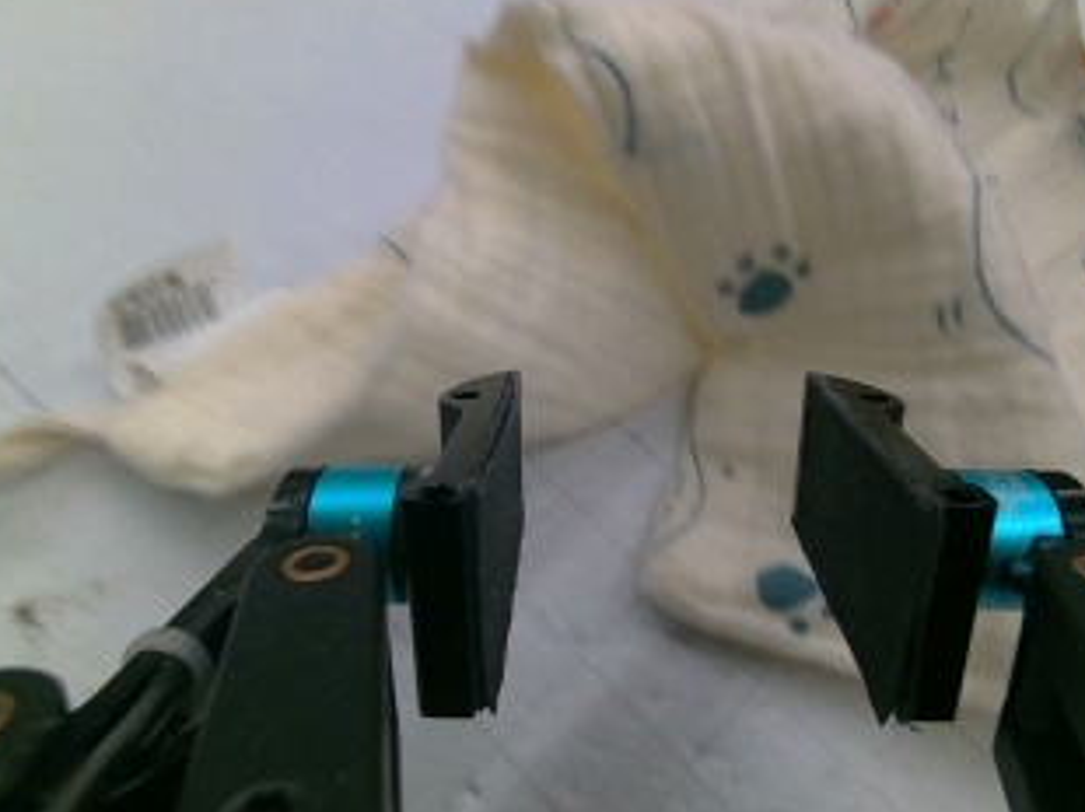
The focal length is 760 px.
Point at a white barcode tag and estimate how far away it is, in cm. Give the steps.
Pixel: (162, 316)
Edge pixels: (101, 359), (239, 276)
Span in the image = sqrt((239 - 101)^2 + (359 - 276)^2) = 161 px
Actual span: about 3.1 cm
Depth = focal length * actual span / span in the image = 760 * 3.1 / 161 = 14.6 cm
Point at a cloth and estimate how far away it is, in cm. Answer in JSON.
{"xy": [1069, 274], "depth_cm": 21.0}
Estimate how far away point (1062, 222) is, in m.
0.224
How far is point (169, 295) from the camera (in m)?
0.153
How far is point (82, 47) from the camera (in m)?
0.196
